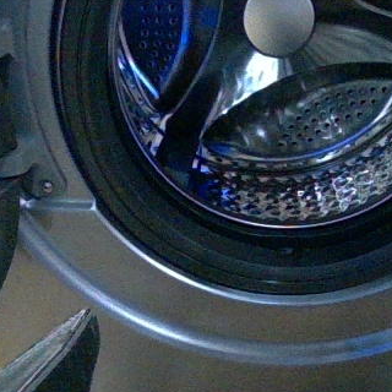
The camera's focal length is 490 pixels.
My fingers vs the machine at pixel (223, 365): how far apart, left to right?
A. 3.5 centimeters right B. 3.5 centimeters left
B. 3.5 centimeters left

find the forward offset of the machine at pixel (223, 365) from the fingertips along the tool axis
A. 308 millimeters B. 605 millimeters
A. 308 millimeters

